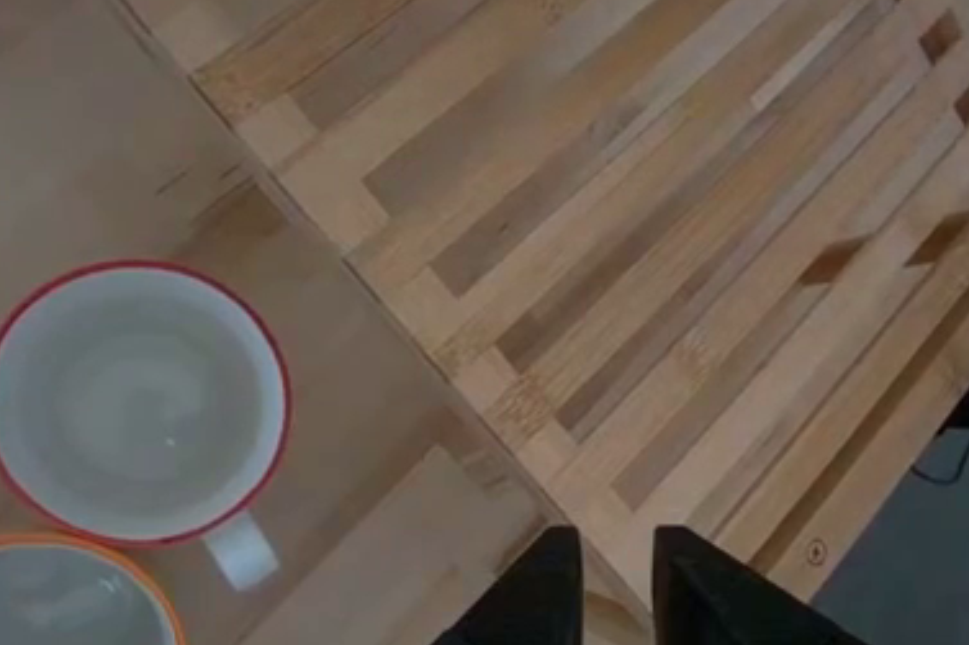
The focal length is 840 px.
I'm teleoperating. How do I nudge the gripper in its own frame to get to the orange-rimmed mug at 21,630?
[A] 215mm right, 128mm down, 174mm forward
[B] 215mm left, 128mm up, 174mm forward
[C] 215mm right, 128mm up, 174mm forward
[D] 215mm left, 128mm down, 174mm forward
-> [D]
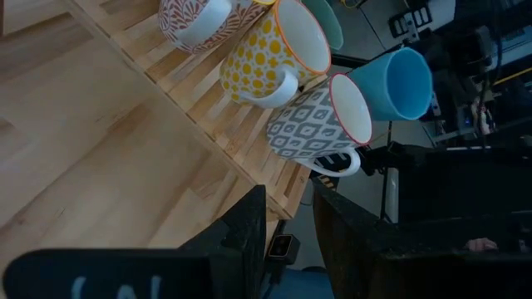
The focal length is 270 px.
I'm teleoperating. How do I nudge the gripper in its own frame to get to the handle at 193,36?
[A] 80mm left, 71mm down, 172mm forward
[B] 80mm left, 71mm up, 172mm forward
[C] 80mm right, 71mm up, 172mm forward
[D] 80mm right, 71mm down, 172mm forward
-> [B]
